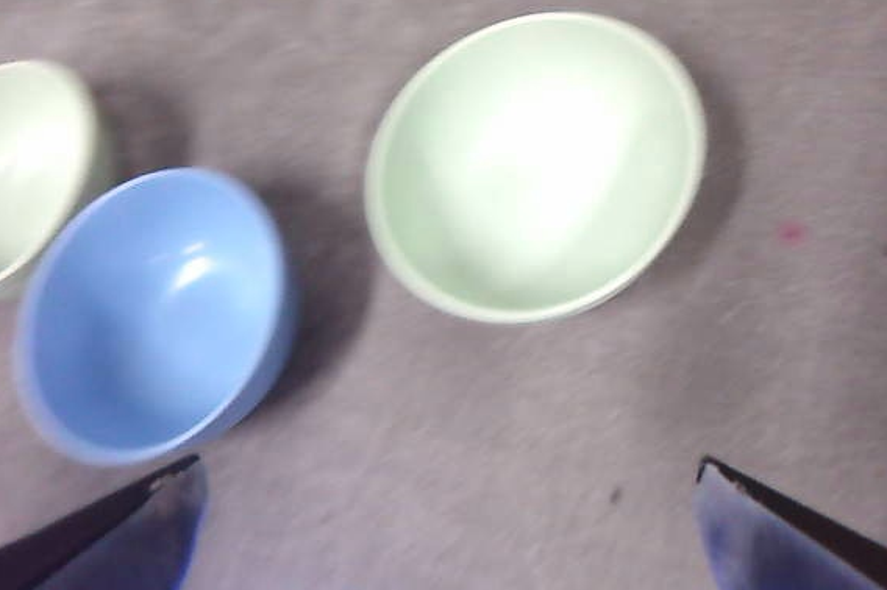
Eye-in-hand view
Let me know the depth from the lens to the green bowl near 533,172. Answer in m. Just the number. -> 0.34
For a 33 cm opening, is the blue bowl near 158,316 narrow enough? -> yes
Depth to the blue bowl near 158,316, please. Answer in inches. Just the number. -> 15
